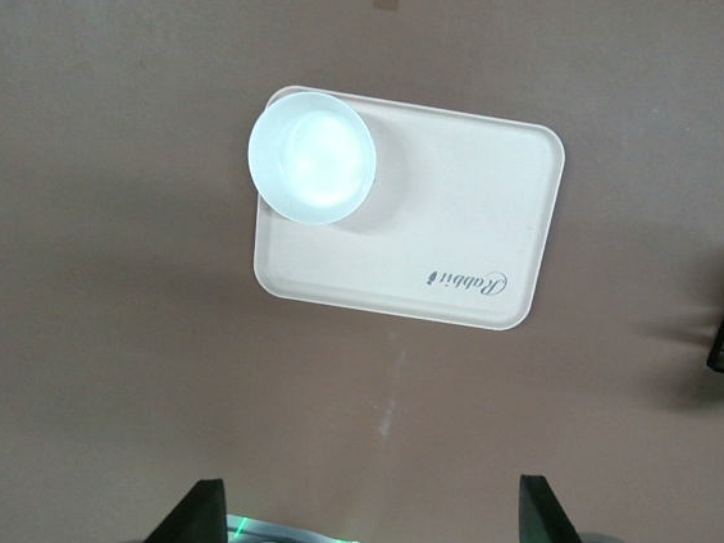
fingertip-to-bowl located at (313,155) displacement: 3 inches left / 7 inches up / 14 inches forward
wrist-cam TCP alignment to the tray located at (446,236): 2 inches right / 4 inches up
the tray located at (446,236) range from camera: 21 inches
